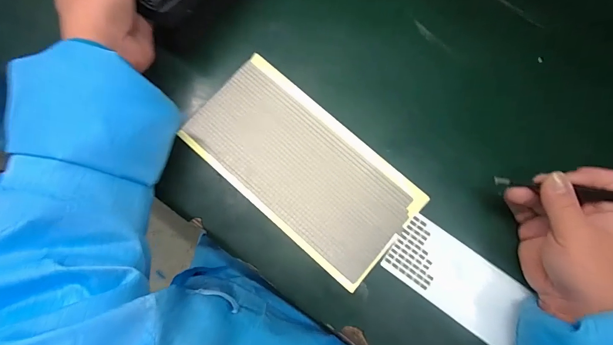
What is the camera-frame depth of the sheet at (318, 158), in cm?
34.0
